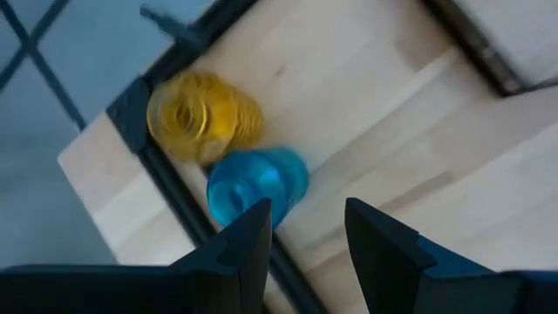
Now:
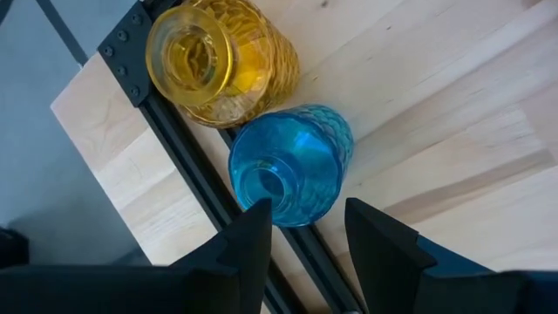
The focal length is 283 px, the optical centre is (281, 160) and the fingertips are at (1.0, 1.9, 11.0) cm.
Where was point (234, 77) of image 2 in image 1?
[208, 126]
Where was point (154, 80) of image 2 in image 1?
[153, 131]
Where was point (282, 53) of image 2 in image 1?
[245, 109]
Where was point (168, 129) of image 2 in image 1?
[160, 171]
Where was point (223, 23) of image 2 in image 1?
[200, 92]
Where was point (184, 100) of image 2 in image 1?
[172, 144]
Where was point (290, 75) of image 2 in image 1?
[254, 123]
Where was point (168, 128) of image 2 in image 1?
[160, 170]
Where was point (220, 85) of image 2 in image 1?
[198, 133]
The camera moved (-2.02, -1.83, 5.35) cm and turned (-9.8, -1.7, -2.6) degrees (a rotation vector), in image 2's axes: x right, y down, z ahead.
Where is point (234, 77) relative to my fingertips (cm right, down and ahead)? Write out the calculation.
Same point in image 1: (208, 126)
Lens distortion: small
Corrected for the turn = (208, 126) rotated by (9.8, 1.7, 2.6) degrees = (217, 73)
Parallax in x = 217 - 234 = -17 px
Pixels from centre = 217 - 281 = -64 px
Depth = (focal length * move right - pixels from centre * move ahead) / parallax = (283 * (-2.02) - (-64) * 5.35) / (-17) = (-571.66 - (-342.4)) / (-17) = -229.26 / (-17) = 13.5 cm
Right of the camera = (x - centre x) * depth / focal length = (234 - 281) * 13.5 / 283 = -2.2 cm
Down from the camera = (y - centre y) * depth / focal length = (77 - 160) * 13.5 / 283 = -4.0 cm
From the fingertips = (right, down, depth) - fingertips = (-2.2, -4.0, 13.5) - (1.0, 1.9, 11.0) = (-3.2, -5.9, 2.5) cm
If I closed now, would that point be between the fingertips? no
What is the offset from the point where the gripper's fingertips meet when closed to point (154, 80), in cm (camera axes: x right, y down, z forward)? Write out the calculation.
Same point in image 1: (153, 131)
Lens distortion: small
Corrected for the turn = (153, 131) rotated by (9.8, 1.7, 2.6) degrees = (161, 76)
Parallax in x = 161 - 154 = 7 px, too small to triangulate
Estimated depth: about 13.7 cm
Right of the camera = (x - centre x) * depth / focal length = (154 - 281) * 13.7 / 283 = -6.1 cm
Down from the camera = (y - centre y) * depth / focal length = (80 - 160) * 13.7 / 283 = -3.9 cm
From the fingertips = (right, down, depth) - fingertips = (-6.1, -3.9, 13.7) - (1.0, 1.9, 11.0) = (-7.1, -5.8, 2.7) cm
If I closed now, would that point be between the fingertips? no
